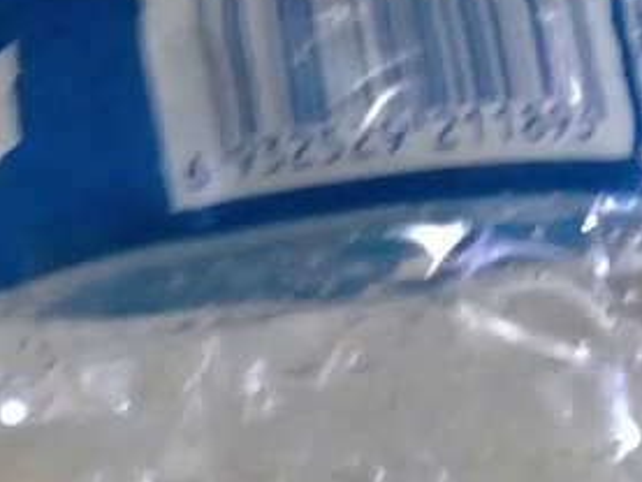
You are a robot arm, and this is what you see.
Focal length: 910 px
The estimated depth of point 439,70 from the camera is 6.3 centimetres.
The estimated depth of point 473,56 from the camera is 6.4 centimetres.
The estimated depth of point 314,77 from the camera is 6.0 centimetres.
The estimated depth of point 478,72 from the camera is 6.4 centimetres.
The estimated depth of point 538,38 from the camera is 6.6 centimetres.
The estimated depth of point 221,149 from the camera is 6.0 centimetres.
